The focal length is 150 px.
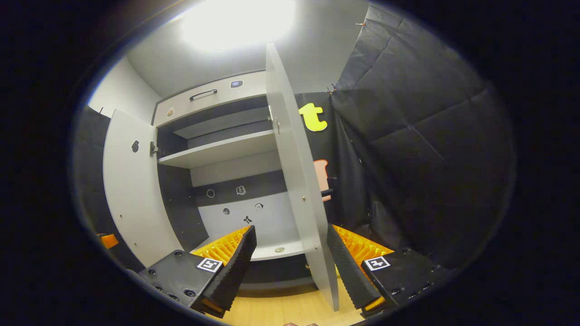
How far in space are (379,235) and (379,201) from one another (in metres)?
0.068

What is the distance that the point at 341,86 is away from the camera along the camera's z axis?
203mm

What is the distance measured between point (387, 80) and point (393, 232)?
0.237m

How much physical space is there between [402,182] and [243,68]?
0.412m

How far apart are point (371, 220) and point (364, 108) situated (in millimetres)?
207

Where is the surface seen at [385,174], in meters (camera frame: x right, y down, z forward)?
(0.131, 0.013, 0.171)

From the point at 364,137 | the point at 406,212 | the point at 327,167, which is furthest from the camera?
the point at 327,167

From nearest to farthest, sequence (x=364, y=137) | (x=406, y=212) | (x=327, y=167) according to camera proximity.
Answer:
1. (x=406, y=212)
2. (x=364, y=137)
3. (x=327, y=167)

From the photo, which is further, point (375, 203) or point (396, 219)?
point (375, 203)

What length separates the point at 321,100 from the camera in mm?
255

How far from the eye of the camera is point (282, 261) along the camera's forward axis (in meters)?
0.208

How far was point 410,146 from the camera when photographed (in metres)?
0.107

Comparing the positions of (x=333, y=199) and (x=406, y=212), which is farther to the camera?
(x=333, y=199)

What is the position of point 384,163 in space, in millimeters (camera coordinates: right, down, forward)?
(123, -5, 164)

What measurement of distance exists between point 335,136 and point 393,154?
0.123 metres

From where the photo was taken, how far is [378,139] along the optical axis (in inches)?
6.10

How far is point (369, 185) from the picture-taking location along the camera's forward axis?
226 mm

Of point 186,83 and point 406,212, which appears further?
point 186,83

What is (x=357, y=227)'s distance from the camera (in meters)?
0.216

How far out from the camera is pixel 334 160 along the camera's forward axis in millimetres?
236

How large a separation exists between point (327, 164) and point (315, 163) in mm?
21

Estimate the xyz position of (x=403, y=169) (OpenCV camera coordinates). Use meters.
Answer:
(0.128, 0.004, 0.130)

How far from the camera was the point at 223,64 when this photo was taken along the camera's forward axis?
0.268 meters
